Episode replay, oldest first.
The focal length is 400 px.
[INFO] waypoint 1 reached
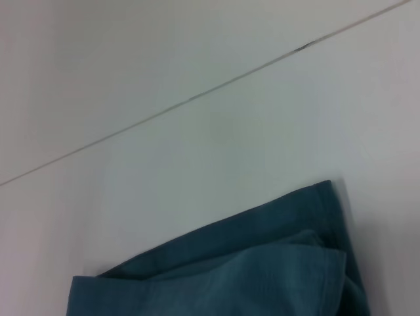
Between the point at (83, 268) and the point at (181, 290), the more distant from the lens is the point at (83, 268).
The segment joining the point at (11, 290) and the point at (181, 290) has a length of 10.8 inches.
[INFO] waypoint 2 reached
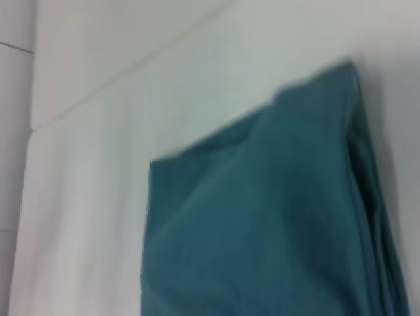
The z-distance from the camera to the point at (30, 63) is 35.2 inches.
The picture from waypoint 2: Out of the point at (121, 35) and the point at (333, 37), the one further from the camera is the point at (121, 35).
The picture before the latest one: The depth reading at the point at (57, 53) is 23.7 inches.
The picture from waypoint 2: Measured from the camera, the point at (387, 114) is 11.0 inches away.
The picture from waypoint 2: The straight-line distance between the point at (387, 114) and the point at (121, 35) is 17.1 inches.
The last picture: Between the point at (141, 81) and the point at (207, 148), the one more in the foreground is the point at (207, 148).
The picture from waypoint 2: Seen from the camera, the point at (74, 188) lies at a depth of 25.2 inches.
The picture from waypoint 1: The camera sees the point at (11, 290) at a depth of 18.0 inches.
